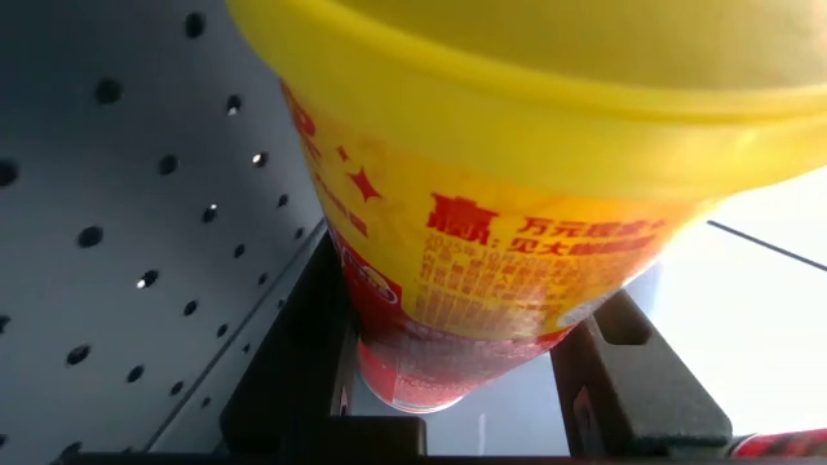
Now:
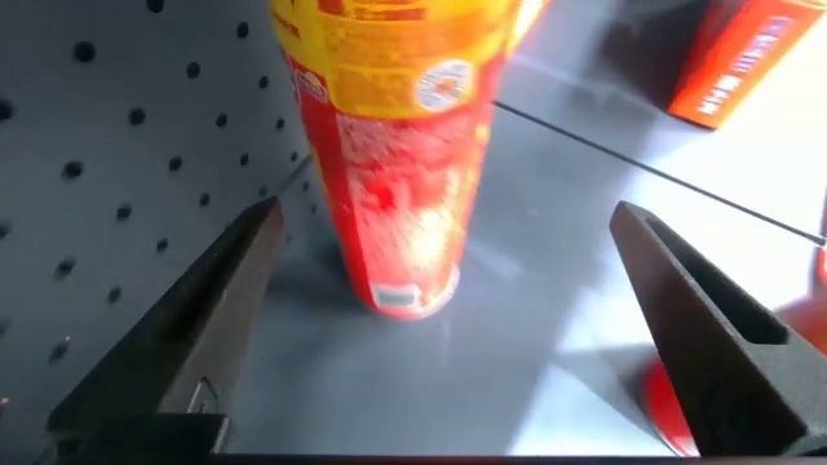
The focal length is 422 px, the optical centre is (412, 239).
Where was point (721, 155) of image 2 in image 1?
[775, 197]
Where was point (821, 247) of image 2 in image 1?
out of view
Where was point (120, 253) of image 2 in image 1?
[78, 399]
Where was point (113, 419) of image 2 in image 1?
on the gripper
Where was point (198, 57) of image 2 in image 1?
[174, 147]
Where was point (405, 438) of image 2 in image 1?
out of view
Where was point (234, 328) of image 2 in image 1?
on the gripper
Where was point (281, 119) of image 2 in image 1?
[282, 196]
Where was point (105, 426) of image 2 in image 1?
on the gripper
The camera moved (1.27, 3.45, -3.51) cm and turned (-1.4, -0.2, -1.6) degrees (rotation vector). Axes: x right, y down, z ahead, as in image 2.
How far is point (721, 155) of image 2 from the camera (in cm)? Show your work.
Match in image 1: (775, 197)
Lens distortion: small
Corrected for the turn = (775, 197) rotated by (1.4, 0.2, 1.6) degrees = (780, 197)
Shift in x = 780 - 721 = 59 px
Pixels from centre = 780 - 412 = 368 px
Depth = (focal length * move right - pixels from centre * move ahead) / shift = (422 * 1.27 - 368 * (-3.51)) / 59 = (535.94 - (-1291.68)) / 59 = 1827.62 / 59 = 31.0 cm
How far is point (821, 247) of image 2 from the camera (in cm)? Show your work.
Match in image 1: out of view, so can't triangulate
Estimated depth: about 27.6 cm
